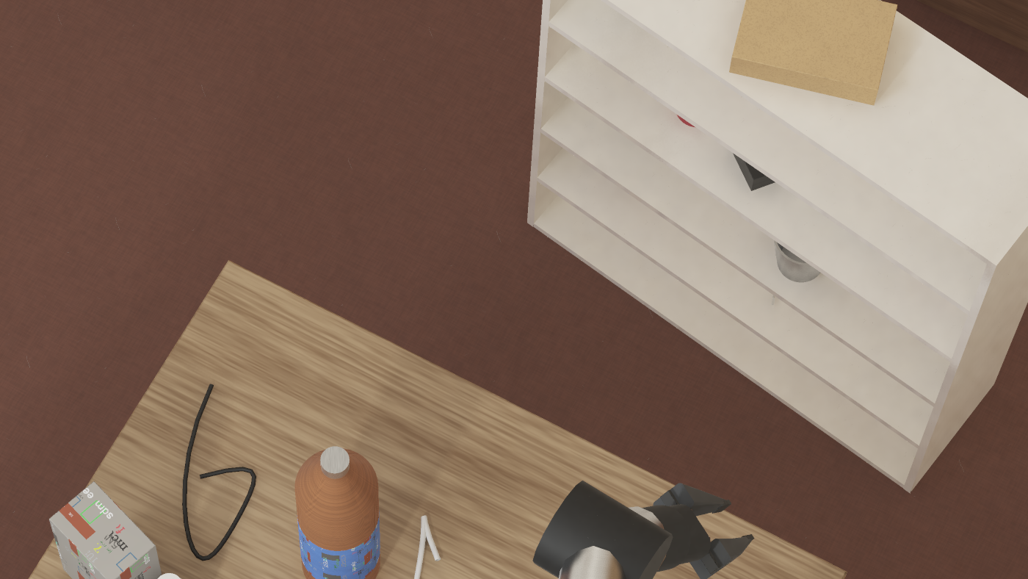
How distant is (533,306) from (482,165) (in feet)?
0.742

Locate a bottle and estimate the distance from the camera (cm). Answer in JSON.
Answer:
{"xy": [338, 516], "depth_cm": 350.5}

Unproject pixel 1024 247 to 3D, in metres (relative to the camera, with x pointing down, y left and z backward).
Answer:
(-0.049, -0.603, -3.960)

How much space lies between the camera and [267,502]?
377.0cm

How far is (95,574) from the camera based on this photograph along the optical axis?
358.4 centimetres

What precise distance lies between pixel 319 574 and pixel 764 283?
0.887 m

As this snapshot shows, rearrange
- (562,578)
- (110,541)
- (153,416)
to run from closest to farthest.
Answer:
(562,578) < (110,541) < (153,416)

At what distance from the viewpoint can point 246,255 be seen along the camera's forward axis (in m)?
4.630

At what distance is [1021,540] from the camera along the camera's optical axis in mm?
4490

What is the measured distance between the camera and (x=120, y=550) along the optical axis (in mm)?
3568

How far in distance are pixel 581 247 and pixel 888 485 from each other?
1.757 ft

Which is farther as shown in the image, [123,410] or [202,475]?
[123,410]

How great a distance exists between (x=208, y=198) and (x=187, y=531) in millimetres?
1000

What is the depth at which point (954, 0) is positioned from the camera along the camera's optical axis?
476.7 centimetres

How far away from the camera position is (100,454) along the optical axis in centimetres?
450.5

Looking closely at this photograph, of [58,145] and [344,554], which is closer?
[344,554]

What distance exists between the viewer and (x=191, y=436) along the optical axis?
3.794 meters

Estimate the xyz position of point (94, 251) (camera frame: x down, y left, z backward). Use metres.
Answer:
(-0.052, 0.579, -4.626)
